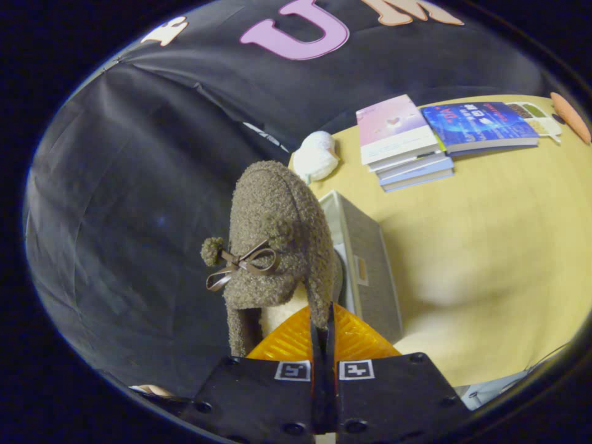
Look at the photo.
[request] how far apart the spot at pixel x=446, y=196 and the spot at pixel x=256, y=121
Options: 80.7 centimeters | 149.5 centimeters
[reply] 80.7 centimeters
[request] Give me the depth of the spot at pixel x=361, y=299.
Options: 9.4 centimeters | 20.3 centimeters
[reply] 20.3 centimeters
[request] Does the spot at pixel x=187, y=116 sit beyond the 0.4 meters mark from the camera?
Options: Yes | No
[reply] Yes
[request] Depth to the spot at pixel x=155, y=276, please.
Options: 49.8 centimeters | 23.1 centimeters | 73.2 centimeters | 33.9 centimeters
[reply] 49.8 centimeters
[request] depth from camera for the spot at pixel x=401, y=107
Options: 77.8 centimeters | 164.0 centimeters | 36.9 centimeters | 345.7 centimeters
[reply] 36.9 centimeters
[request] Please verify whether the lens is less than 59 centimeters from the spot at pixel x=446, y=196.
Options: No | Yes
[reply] Yes
